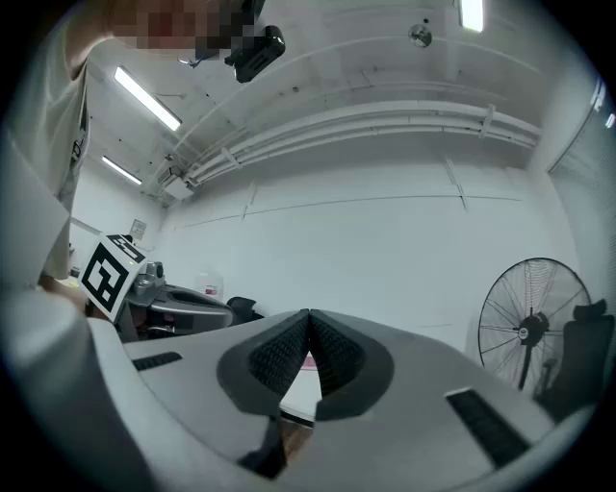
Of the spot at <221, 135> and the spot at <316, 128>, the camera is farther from the spot at <221, 135>.
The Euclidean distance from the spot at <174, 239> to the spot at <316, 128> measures 3.37 meters.
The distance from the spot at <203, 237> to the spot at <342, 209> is 2.11 meters.
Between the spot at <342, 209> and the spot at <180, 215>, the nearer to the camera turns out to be the spot at <342, 209>.
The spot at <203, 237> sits 2.01 meters from the camera.
